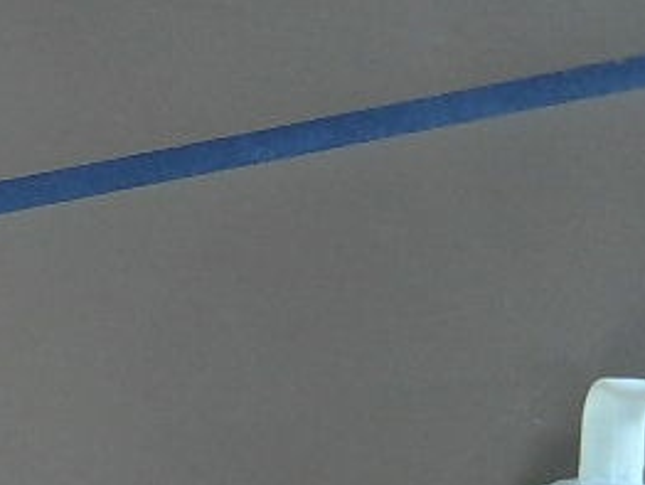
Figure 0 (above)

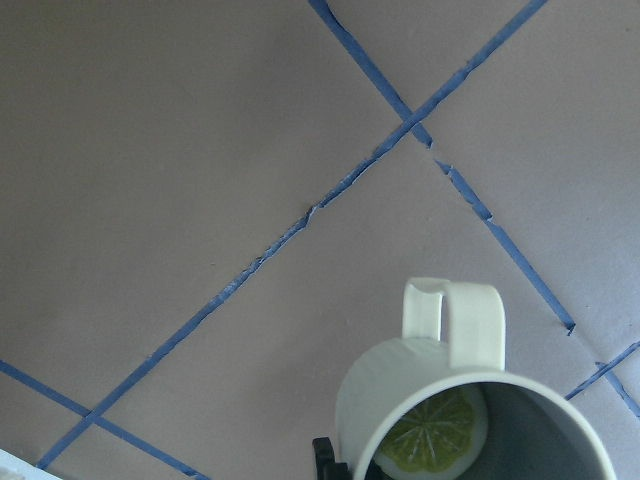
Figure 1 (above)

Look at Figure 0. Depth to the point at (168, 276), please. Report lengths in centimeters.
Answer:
34.6
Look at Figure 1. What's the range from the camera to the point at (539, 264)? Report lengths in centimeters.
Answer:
46.5
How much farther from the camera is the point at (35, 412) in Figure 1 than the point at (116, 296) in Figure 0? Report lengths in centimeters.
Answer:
7.7
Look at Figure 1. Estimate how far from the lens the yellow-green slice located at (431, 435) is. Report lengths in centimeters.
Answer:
21.7
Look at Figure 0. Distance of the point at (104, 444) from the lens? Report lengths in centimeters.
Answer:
33.8
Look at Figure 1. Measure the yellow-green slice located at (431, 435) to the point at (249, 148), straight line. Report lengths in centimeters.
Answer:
24.8
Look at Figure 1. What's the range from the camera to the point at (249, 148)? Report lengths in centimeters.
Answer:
36.8
